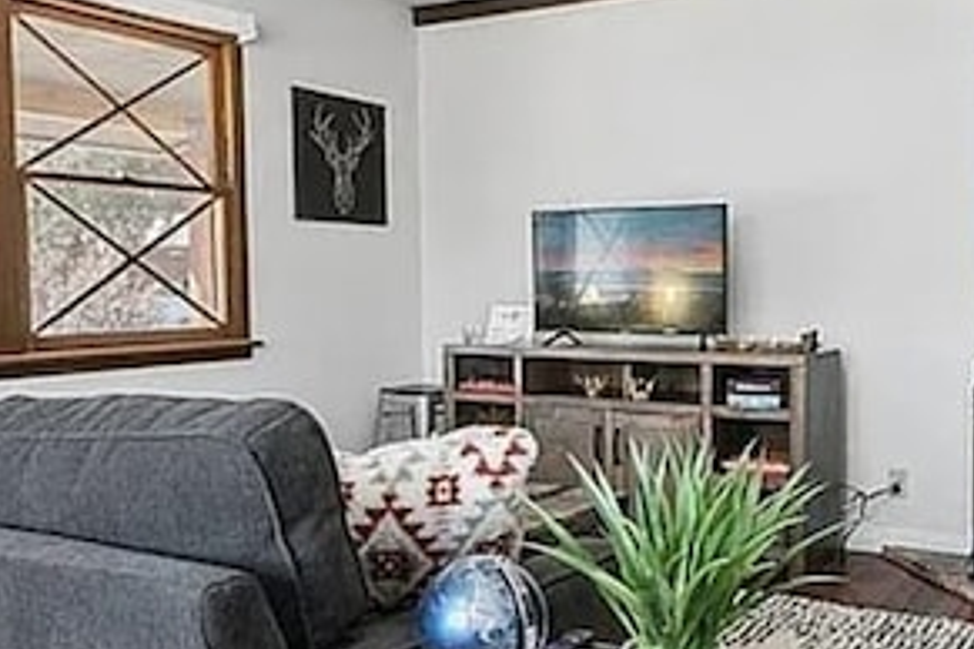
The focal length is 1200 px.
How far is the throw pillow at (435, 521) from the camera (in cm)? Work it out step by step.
Endpoints: (340, 493), (538, 452)
True span ~ 30.1 cm
Span in the image = sqrt((538 - 340)**2 + (493 - 452)**2) = 202 px
Distance = focal length * true span / span in the image = 1200 * 30.1 / 202 = 178.8 cm
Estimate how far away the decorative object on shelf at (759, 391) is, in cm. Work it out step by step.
Endpoints: (724, 394), (788, 394)
True span ~ 25.6 cm
Span in the image = 788 - 724 = 64 px
Distance = focal length * true span / span in the image = 1200 * 25.6 / 64 = 480.0 cm
